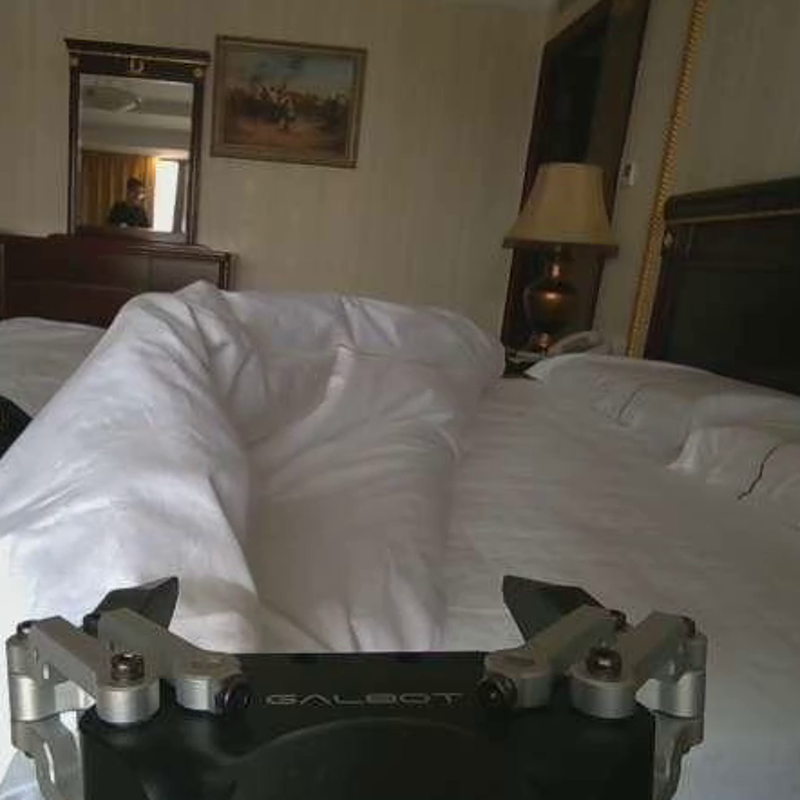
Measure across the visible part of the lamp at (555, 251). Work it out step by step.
Actual span ≈ 57.7 cm
Opposite edges: (525, 312), (597, 167)
Span in pixels = √((597 - 525)² + (312 - 167)²) = 162 px
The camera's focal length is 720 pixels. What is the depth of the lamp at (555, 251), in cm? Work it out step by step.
Distance = focal length · actual span / span in pixels = 720 · 57.7 / 162 = 256.4 cm
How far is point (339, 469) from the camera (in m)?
0.780
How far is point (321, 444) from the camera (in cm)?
80.2
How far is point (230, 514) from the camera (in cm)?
37.0
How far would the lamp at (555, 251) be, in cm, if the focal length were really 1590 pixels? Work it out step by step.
Distance = focal length · actual span / span in pixels = 1590 · 57.7 / 162 = 566.3 cm
